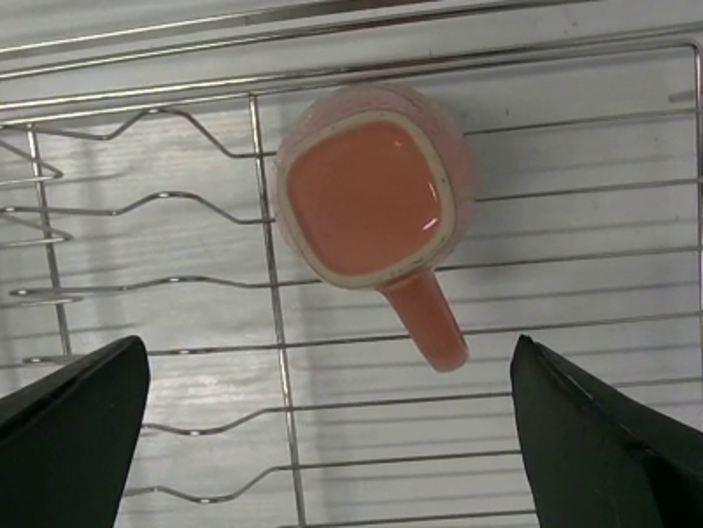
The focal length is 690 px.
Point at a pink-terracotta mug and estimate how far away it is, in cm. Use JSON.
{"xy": [377, 178], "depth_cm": 20.5}
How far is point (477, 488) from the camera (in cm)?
35.3
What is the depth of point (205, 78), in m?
0.335
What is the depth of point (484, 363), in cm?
34.2
